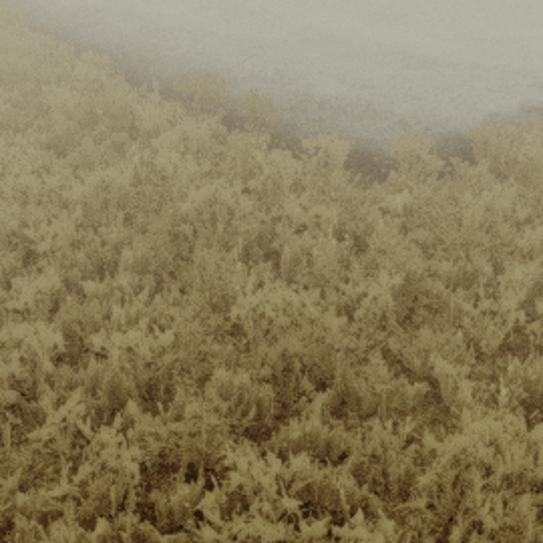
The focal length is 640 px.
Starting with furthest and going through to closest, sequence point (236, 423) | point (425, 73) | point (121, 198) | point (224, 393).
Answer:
point (425, 73) > point (121, 198) > point (224, 393) > point (236, 423)

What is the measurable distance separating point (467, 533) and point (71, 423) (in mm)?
2439

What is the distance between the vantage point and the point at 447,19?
537 inches

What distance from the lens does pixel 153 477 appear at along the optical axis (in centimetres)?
431

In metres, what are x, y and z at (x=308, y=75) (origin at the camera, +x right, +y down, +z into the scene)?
(0.62, -3.23, 10.15)

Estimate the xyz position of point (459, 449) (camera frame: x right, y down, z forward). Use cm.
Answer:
(105, 94, 376)

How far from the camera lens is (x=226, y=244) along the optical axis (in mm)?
6267

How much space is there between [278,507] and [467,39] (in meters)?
11.1

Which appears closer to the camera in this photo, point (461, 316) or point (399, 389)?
point (399, 389)

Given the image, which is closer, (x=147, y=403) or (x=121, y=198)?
(x=147, y=403)

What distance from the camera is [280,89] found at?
377 inches

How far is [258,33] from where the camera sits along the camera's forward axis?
12100 mm

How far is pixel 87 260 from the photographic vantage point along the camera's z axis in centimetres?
572

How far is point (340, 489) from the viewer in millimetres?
3868

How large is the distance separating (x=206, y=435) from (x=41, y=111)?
5.72 meters

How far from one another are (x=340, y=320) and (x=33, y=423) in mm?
2163

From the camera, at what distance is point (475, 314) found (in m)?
5.00

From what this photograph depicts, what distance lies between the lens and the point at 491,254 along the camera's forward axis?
589cm

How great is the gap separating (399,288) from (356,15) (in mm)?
10239

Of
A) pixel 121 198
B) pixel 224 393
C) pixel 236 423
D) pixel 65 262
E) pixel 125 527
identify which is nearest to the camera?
pixel 125 527

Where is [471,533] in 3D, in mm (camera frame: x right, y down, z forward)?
(1129, 1416, 3902)

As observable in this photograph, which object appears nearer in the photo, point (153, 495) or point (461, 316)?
point (153, 495)

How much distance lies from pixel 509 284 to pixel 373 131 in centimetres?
381
